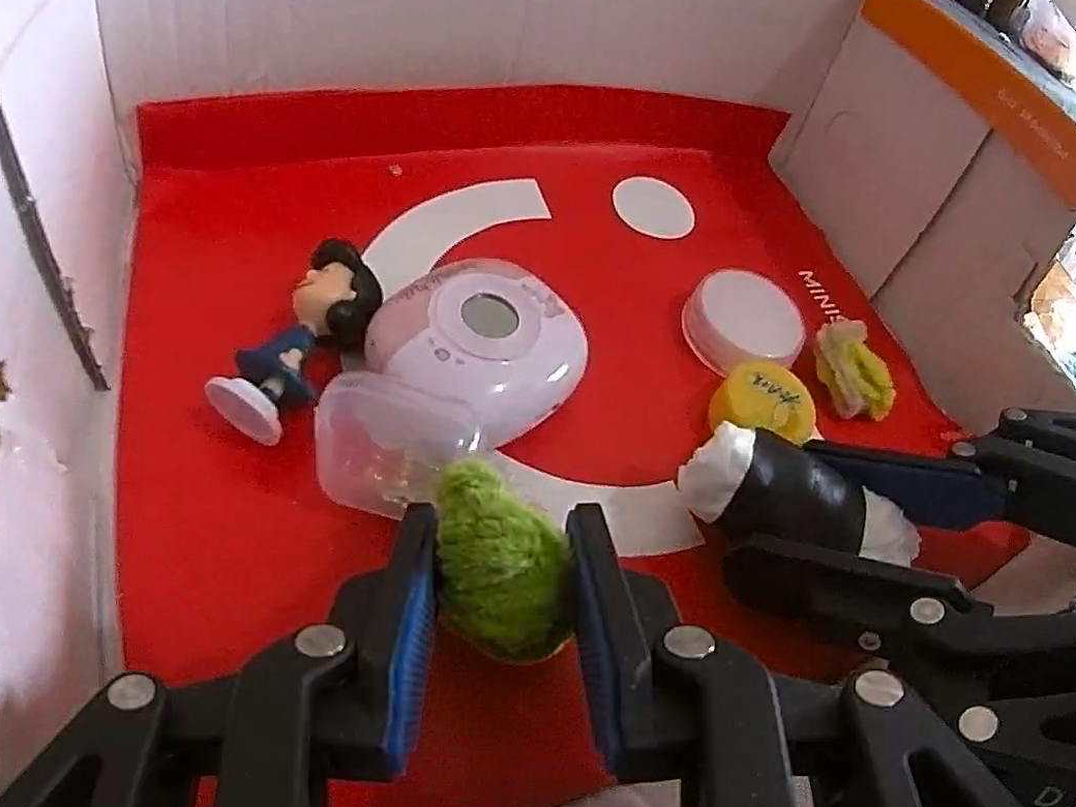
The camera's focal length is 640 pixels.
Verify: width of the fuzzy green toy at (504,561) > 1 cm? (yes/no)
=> yes
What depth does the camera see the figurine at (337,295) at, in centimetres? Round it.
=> 15 cm
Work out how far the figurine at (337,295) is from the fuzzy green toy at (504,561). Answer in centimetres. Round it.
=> 8 cm
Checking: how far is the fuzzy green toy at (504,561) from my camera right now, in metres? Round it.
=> 0.10 m
